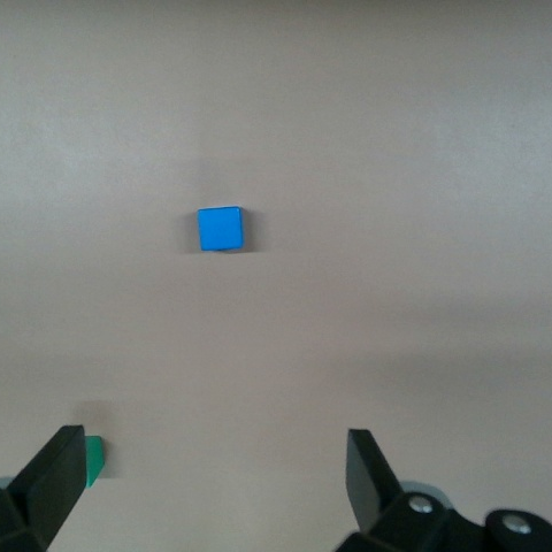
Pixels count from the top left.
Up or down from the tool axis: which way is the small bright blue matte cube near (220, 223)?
It's up.

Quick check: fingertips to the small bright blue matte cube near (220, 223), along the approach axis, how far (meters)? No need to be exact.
Looks like 0.37 m.

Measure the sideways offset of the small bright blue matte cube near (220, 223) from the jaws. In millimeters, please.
21 mm left or so.

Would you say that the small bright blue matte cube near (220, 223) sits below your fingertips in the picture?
No.

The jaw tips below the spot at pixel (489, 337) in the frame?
Yes.

